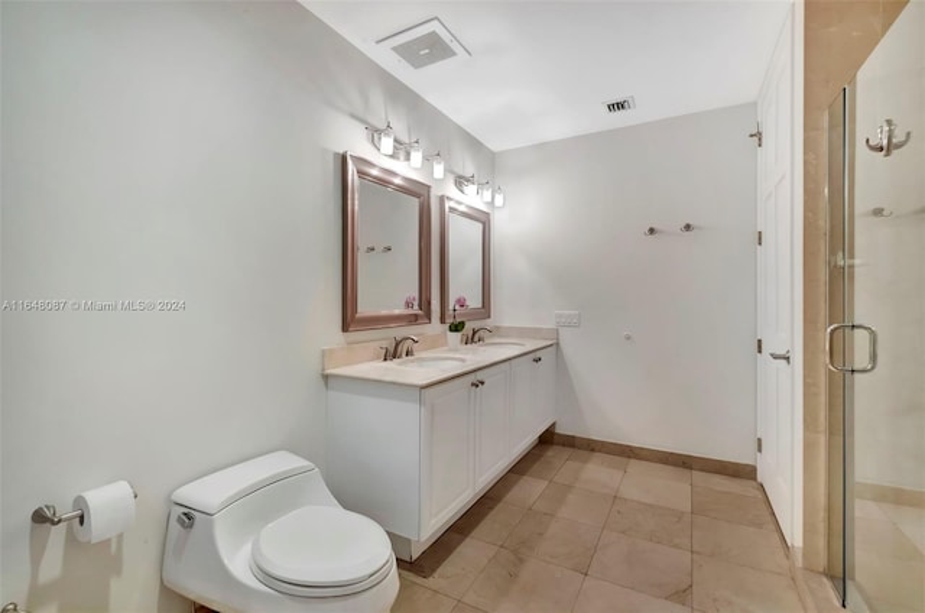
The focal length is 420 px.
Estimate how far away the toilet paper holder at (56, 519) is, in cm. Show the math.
Opposite edges: (34, 523), (135, 491)
True size ≈ 27.4 cm
Size in pixels = √((135 − 34)² + (523 − 491)²) = 106 px
Distance = focal length × true size ÷ size in pixels = 420 × 27.4 ÷ 106 = 108.6 cm
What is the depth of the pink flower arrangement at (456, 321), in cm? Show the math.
Opposite edges: (462, 296), (456, 332)
True size ≈ 25.5 cm
Size in pixels = √((462 − 456)² + (332 − 296)²) = 36 px
Distance = focal length × true size ÷ size in pixels = 420 × 25.5 ÷ 36 = 297.5 cm
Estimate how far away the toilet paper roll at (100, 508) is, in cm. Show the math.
Opposite edges: (104, 485), (104, 541)
True size ≈ 15.1 cm
Size in pixels = 541 − 485 = 56 px
Distance = focal length × true size ÷ size in pixels = 420 × 15.1 ÷ 56 = 113.2 cm
